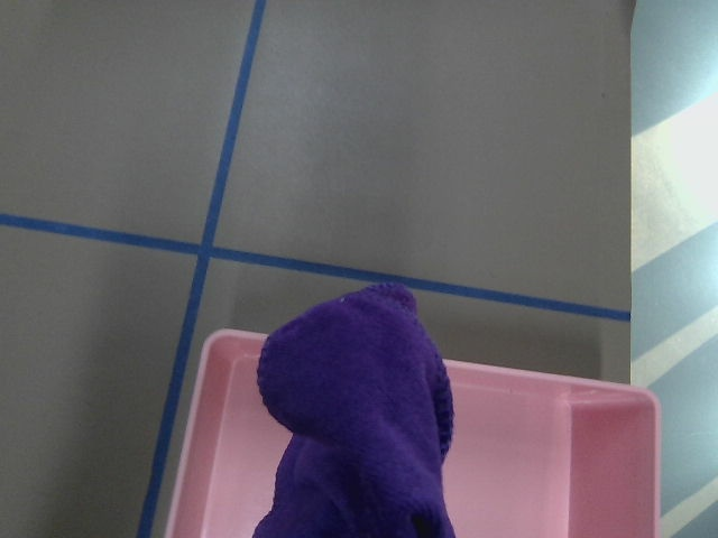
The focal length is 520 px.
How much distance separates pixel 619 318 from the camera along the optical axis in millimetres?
493

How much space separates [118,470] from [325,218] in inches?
10.53

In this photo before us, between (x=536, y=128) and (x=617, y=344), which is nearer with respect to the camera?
(x=617, y=344)

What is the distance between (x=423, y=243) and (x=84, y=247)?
296mm

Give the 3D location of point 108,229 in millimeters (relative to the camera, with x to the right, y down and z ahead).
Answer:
(-216, -33, 445)

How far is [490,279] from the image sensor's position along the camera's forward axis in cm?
48.4

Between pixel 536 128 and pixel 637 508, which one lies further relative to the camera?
pixel 536 128

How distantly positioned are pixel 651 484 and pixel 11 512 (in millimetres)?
469

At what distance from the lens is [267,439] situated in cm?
42.0

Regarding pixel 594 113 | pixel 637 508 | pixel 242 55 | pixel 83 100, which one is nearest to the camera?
pixel 637 508

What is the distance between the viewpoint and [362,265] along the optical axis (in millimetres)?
470

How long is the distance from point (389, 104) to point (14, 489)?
17.95 inches

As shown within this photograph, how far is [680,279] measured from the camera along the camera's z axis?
136.8cm

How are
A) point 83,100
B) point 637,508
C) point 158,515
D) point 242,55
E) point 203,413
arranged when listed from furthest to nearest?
point 242,55 → point 83,100 → point 158,515 → point 637,508 → point 203,413

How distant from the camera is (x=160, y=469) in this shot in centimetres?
41.0

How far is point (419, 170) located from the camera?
498 mm

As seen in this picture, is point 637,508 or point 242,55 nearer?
point 637,508

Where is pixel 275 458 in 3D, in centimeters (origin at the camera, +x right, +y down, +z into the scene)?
(-6.8, 15.4, 41.7)

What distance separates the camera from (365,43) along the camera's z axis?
0.522 m

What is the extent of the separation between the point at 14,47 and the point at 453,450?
53.2 centimetres

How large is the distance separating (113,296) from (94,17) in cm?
26.9

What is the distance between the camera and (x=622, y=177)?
1.731 feet

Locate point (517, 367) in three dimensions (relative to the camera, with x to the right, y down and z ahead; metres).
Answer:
(0.142, 0.090, 0.469)
